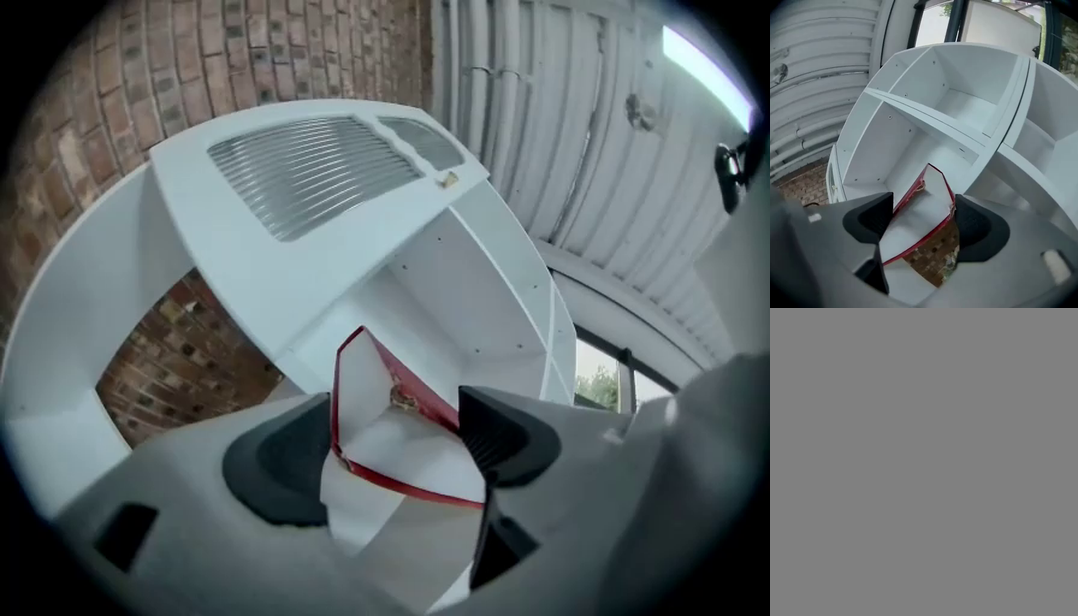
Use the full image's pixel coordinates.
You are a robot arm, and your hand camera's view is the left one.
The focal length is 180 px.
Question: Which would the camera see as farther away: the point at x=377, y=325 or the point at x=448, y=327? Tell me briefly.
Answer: The point at x=448, y=327 is the more distant one.

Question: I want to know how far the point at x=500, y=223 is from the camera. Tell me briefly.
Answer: 494 mm from the camera.

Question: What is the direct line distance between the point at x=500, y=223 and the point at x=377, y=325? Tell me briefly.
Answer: That's roughly 491 mm.

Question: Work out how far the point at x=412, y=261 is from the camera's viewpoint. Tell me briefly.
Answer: Depth: 408 mm.

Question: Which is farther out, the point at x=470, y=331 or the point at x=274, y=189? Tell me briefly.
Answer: The more distant is the point at x=470, y=331.

